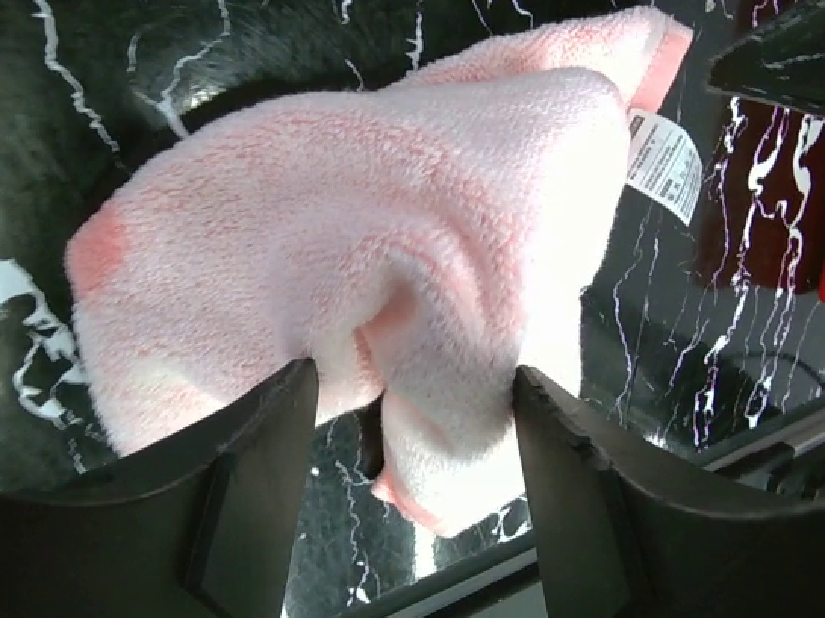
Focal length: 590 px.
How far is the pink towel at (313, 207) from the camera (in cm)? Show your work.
True span ≈ 11.9 cm
Edge pixels: (157, 157), (579, 294)
Span in the image = √((579 − 157)² + (294 − 157)²) = 444 px
Depth = focal length × true span / span in the image = 590 × 11.9 / 444 = 15.8 cm
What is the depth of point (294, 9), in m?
0.171
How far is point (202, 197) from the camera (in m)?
0.154
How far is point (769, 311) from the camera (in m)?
0.369
